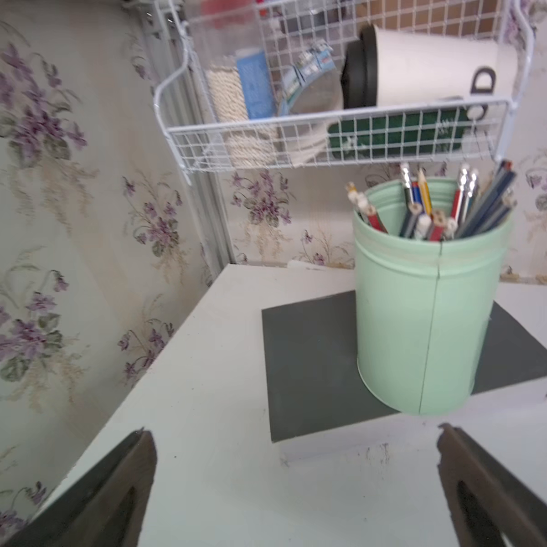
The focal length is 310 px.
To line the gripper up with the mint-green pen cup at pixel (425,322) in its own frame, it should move 85 millimetres right and 34 millimetres down.
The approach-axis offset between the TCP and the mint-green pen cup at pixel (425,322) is 106 millimetres.
